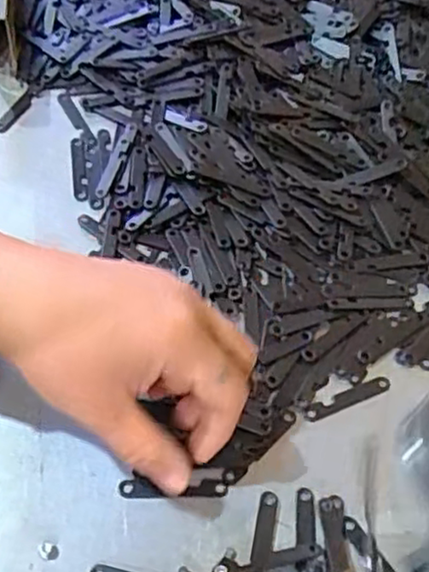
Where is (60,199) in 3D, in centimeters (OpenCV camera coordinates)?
(-9.4, -5.2, 41.6)

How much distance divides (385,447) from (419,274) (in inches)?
4.48

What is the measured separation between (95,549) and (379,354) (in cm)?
18.3

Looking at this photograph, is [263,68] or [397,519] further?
[263,68]

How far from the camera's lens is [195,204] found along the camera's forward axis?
419 millimetres

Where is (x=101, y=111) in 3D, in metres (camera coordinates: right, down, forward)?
(-0.076, -0.116, 0.465)

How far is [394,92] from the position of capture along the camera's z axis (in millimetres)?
484

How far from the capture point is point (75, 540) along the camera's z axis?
0.307 meters

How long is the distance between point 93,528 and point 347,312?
0.601 feet

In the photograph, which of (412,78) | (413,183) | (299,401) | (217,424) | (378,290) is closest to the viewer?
(217,424)

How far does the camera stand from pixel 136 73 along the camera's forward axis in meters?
0.482

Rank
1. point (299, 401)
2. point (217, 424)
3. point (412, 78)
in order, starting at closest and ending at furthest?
point (217, 424)
point (299, 401)
point (412, 78)

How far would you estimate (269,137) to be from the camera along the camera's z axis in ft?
1.484

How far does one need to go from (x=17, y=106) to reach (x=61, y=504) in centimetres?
27.2

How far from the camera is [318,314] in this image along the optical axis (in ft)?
1.274

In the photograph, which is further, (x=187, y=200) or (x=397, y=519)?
(x=187, y=200)

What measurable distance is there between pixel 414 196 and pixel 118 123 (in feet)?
0.646

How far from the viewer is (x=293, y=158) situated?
1.461 feet

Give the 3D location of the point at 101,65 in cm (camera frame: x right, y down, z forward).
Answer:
(-8.0, -15.3, 48.4)

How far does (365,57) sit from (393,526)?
0.320m

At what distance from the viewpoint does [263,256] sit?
1.336 ft

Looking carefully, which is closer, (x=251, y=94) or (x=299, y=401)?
(x=299, y=401)

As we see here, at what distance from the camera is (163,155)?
0.438 meters
